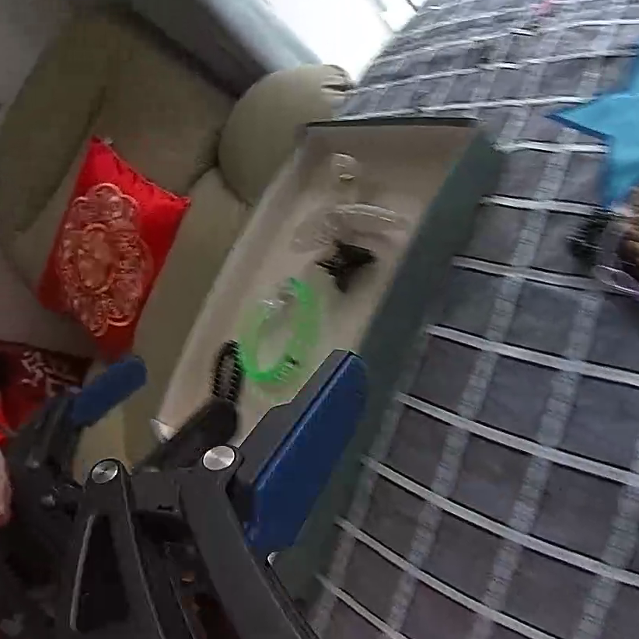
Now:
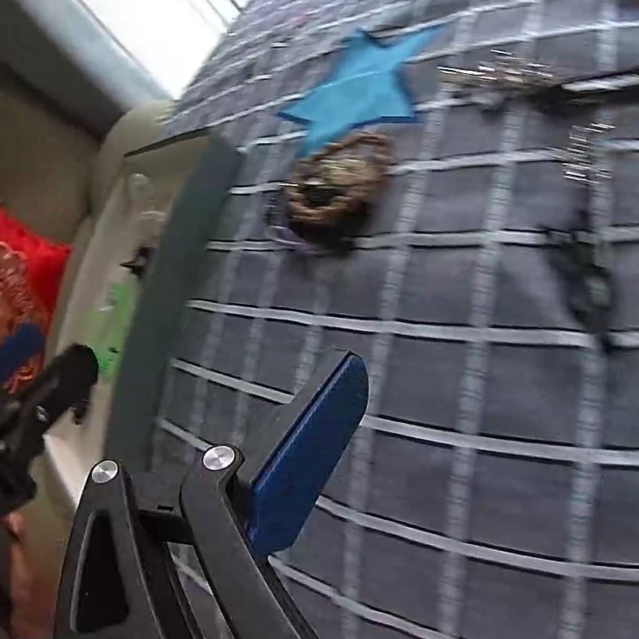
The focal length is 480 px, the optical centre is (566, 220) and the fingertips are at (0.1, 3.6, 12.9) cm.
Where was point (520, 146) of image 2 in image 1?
out of view
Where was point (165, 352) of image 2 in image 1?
[389, 383]
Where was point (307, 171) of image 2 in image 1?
out of view
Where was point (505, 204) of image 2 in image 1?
out of view
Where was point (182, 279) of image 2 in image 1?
[419, 298]
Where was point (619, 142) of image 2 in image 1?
out of view
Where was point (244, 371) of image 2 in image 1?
[541, 432]
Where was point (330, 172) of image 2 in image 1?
out of view
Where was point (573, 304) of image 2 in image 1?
out of view
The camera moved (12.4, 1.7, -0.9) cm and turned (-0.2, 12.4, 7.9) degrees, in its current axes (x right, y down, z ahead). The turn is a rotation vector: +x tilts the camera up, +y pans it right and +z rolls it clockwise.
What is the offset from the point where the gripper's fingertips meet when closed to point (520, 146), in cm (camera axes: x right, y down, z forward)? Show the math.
Match in image 1: out of view, so can't triangulate
Depth by eye ≈ 21.0 cm
Right of the camera = (x - centre x) × depth / focal length = (520 - 566) × 21.0 / 480 = -2.0 cm
Down from the camera = (y - centre y) × depth / focal length = (146 - 220) × 21.0 / 480 = -3.2 cm
Offset = (right, down, depth) - fingertips = (-2.0, -3.2, 21.0) - (0.1, 3.6, 12.9) = (-2.1, -6.8, 8.1) cm
Between the fingers? no
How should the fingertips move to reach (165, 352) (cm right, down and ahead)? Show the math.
Match in image 1: (389, 383)
Lens distortion: too large to triangulate
Depth by eye ≈ 20.9 cm
Right of the camera ≈ -24.6 cm
Down from the camera ≈ 8.1 cm
Offset = (right, down, depth) - fingertips = (-24.6, 8.1, 20.9) - (0.1, 3.6, 12.9) = (-24.7, 4.5, 8.0) cm
Between the fingers? no
